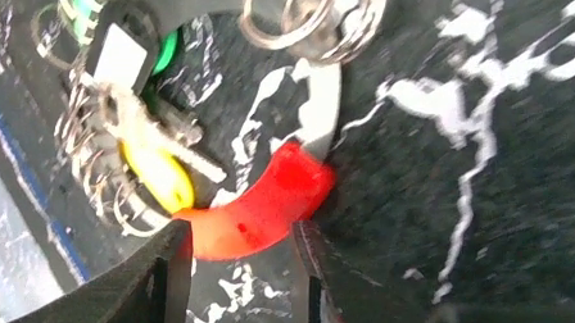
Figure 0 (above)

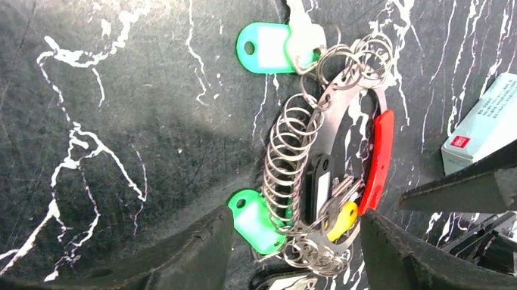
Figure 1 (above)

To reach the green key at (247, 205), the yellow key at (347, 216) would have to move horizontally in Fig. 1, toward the left.
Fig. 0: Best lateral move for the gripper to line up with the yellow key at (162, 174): left.
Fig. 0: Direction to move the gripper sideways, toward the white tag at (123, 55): left.
